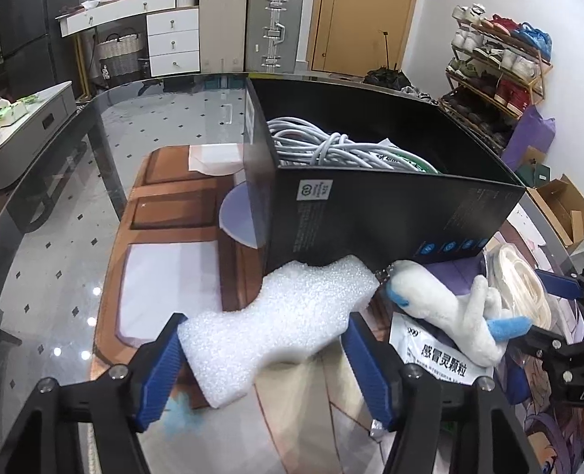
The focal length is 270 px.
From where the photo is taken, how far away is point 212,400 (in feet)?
0.275

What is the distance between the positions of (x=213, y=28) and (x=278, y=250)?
6.093 feet

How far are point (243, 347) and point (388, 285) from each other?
8.2 centimetres

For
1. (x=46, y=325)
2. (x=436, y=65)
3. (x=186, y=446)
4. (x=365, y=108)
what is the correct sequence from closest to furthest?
(x=186, y=446)
(x=46, y=325)
(x=365, y=108)
(x=436, y=65)

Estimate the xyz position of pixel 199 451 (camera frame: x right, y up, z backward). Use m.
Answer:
(-0.037, -0.092, -0.083)

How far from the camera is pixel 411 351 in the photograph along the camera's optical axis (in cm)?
11.9

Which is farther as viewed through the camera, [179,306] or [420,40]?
[420,40]

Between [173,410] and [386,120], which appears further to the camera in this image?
[386,120]

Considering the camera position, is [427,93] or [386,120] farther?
[427,93]

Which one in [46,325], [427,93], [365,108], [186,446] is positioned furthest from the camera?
[427,93]

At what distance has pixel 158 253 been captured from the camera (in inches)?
5.81

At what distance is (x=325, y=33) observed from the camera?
1826 mm

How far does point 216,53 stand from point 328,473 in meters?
1.974

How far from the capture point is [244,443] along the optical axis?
9.0 centimetres

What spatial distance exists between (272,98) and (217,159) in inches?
2.89

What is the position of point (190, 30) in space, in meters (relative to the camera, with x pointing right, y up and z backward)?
(-0.610, 1.351, -1.279)

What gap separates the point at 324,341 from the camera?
0.107 meters

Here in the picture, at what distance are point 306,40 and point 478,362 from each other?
248.1 centimetres

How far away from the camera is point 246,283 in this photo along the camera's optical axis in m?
0.145

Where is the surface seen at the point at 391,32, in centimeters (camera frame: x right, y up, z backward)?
(96.3, 186.8, -183.6)

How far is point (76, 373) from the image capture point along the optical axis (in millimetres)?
96

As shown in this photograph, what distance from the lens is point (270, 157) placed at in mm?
99

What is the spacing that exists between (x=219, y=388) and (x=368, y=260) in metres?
0.104
